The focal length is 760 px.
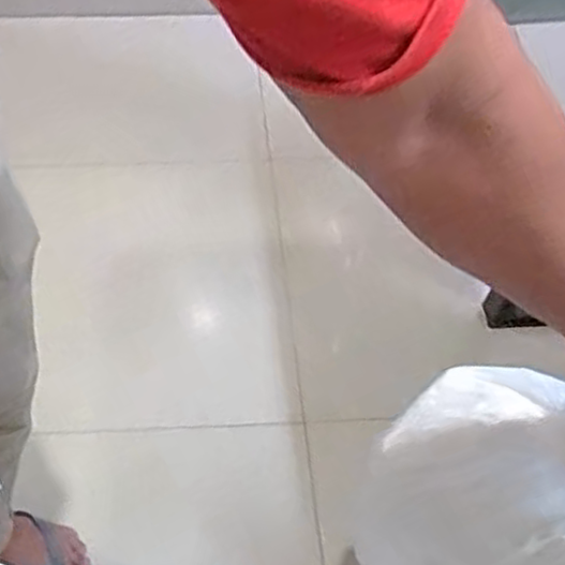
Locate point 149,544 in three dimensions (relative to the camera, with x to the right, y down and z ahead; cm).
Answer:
(-18.8, 37.0, 102.7)

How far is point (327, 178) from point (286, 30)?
1.304 meters

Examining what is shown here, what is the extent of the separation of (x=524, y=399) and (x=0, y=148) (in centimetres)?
48.8

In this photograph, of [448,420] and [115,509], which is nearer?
[448,420]

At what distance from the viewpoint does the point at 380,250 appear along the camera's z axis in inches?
60.85

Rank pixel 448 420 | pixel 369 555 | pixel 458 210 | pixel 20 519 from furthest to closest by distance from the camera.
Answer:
pixel 20 519 → pixel 369 555 → pixel 448 420 → pixel 458 210

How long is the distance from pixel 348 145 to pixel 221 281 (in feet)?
3.154

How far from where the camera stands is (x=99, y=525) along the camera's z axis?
1.028m

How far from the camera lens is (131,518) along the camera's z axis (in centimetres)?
104.3

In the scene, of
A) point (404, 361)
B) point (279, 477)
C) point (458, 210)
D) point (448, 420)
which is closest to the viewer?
point (458, 210)

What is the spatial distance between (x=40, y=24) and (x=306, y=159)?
56.6cm

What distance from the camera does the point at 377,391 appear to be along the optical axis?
5.048 feet

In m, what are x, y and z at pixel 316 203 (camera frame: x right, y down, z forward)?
(0.068, -0.158, 1.628)

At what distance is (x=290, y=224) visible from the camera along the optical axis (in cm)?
165.9

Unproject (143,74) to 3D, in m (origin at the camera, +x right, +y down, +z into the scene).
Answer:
(-0.256, -0.371, 1.441)

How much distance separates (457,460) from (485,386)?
7.3 centimetres

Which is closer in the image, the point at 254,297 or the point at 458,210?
the point at 458,210

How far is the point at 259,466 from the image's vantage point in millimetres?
1122

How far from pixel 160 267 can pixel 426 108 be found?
1.024 metres

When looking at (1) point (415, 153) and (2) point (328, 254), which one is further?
(2) point (328, 254)

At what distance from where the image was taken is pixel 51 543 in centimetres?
99.5

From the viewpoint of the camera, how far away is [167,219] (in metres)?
1.391

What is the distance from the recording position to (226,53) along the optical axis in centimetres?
147.8
